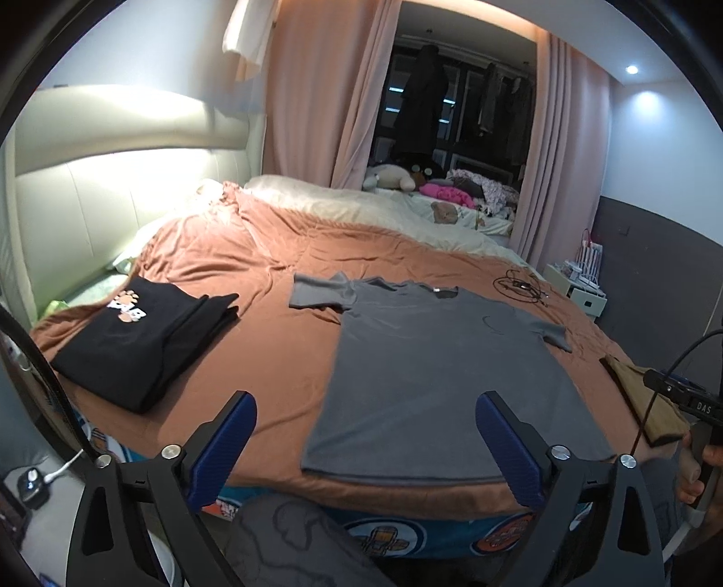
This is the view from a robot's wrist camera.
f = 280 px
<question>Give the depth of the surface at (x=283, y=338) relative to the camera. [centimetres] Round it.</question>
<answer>52</answer>
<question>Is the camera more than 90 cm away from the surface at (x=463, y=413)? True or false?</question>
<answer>False.</answer>
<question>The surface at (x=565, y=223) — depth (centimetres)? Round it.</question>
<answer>152</answer>
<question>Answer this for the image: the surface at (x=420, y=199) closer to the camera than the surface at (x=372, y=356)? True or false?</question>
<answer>False.</answer>
